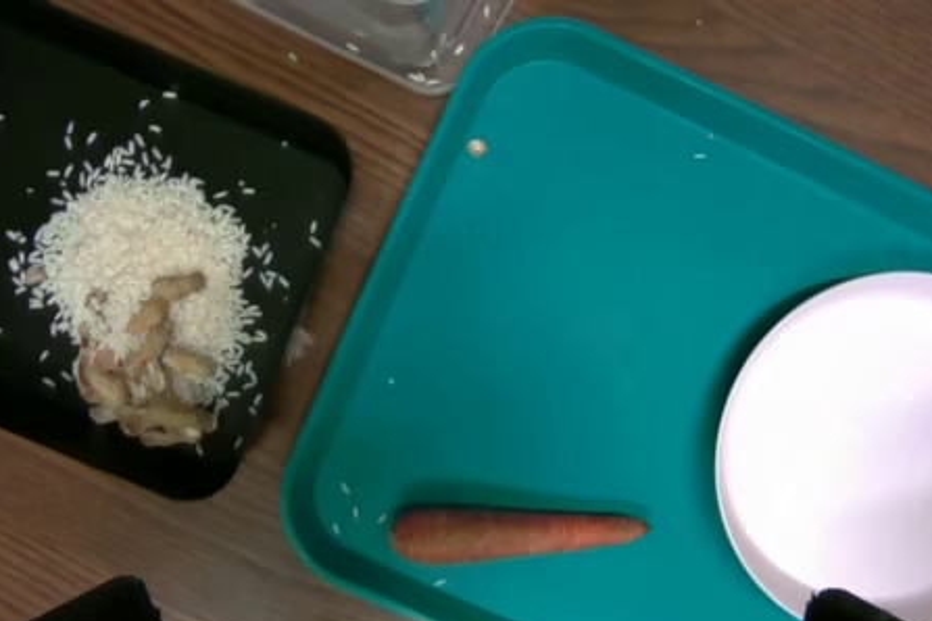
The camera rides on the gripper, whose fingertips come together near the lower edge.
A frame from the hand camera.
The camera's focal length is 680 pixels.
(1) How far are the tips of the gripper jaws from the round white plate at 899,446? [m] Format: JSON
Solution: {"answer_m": 0.339}
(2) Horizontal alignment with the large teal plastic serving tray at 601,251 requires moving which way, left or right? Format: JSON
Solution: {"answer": "right"}
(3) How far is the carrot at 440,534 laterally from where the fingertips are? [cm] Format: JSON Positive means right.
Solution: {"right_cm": -1.9}
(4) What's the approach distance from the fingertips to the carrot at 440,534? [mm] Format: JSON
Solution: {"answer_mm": 192}
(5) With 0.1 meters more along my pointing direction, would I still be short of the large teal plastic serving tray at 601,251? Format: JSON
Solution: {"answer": true}
